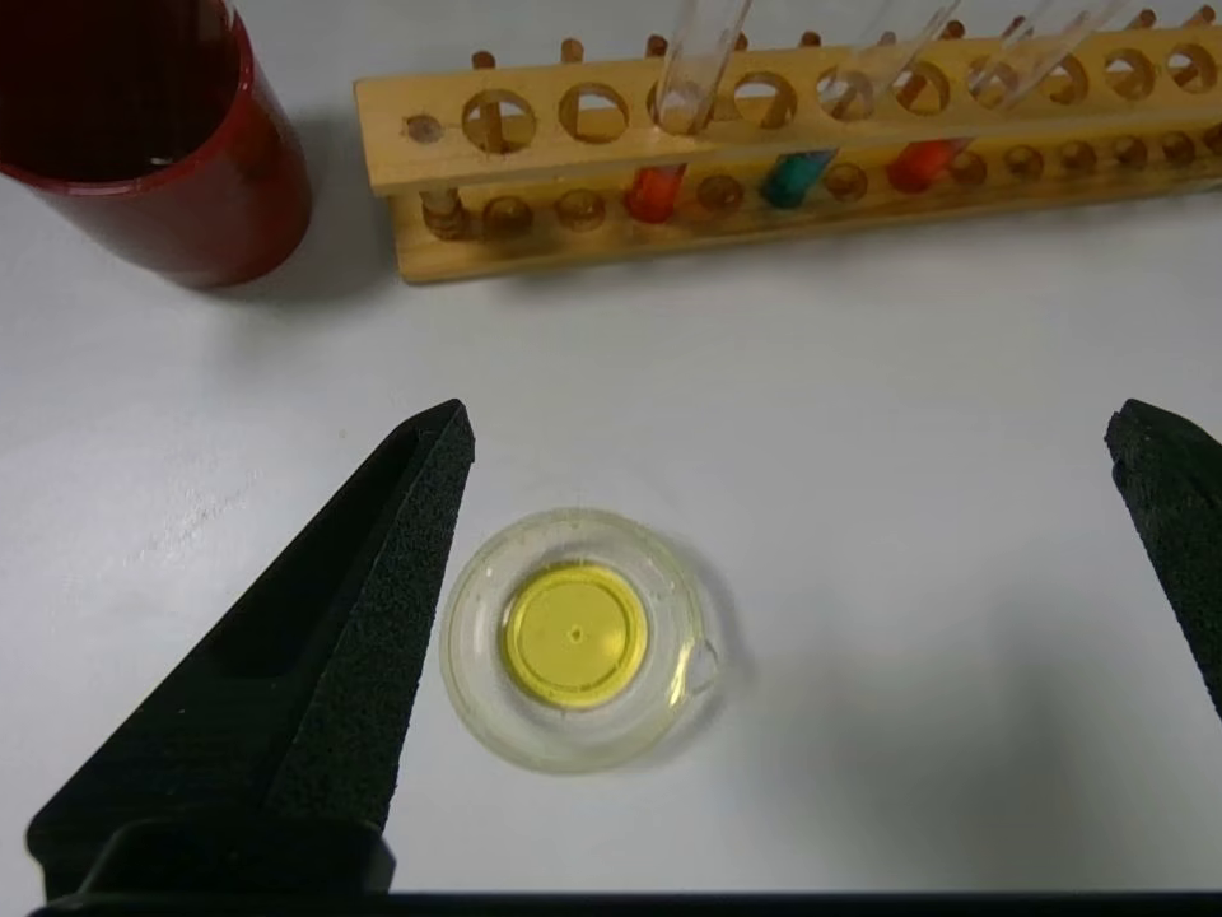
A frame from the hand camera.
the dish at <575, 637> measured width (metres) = 0.10
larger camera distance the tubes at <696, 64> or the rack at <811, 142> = rack
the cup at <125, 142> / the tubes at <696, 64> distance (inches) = 8
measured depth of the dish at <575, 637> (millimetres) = 320
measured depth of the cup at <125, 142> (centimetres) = 28
